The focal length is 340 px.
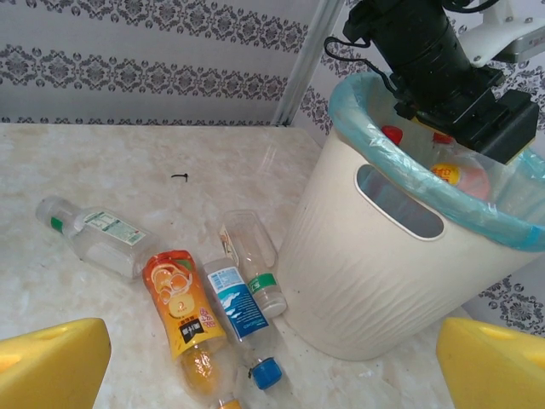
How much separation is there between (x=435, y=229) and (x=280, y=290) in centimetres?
23.1

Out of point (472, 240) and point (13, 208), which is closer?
point (472, 240)

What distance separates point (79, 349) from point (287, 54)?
0.849 meters

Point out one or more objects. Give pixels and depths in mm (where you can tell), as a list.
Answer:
- orange bottle (177, 314): 365 mm
- blue-labelled bottle (238, 307): 395 mm
- bin (375, 273): 332 mm
- clear bottle (251, 256)

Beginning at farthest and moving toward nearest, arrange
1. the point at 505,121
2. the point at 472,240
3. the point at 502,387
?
1. the point at 505,121
2. the point at 472,240
3. the point at 502,387

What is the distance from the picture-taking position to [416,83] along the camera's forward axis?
0.301 metres

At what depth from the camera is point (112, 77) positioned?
0.653 meters

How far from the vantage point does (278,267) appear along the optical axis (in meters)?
0.480

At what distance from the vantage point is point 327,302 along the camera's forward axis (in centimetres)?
39.4

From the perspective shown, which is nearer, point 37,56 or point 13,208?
point 13,208

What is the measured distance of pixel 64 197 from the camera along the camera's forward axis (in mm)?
492

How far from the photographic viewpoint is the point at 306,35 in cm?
80.4

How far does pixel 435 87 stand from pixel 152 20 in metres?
0.542

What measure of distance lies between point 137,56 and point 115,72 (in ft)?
0.176

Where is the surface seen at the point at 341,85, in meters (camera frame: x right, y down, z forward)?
(0.069, -0.124, 0.339)

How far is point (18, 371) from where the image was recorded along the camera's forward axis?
0.209ft

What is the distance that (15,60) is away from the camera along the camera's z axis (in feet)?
1.816

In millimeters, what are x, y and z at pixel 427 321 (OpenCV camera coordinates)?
(170, 125, 365)
